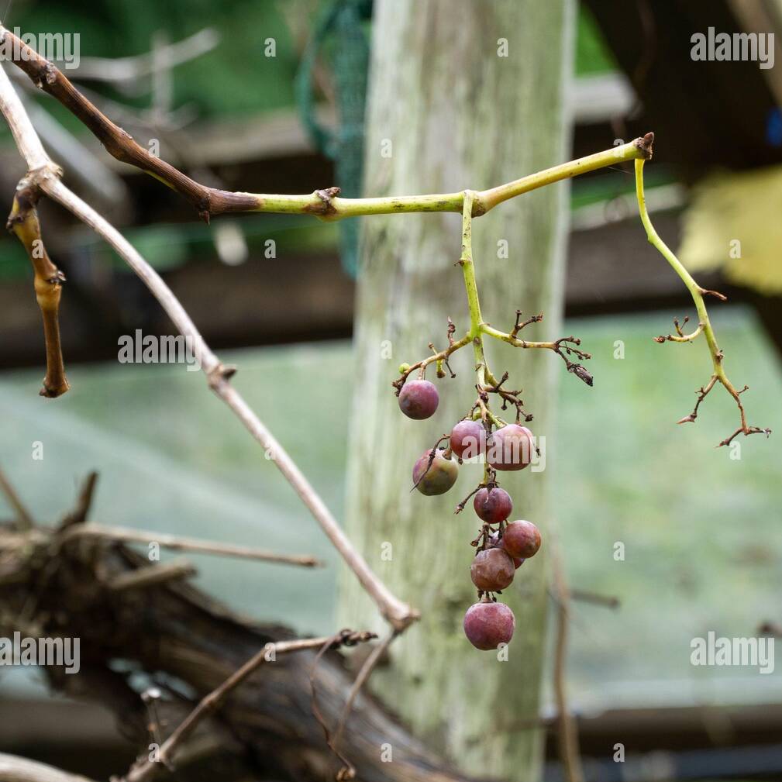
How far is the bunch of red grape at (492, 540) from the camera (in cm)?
102.2
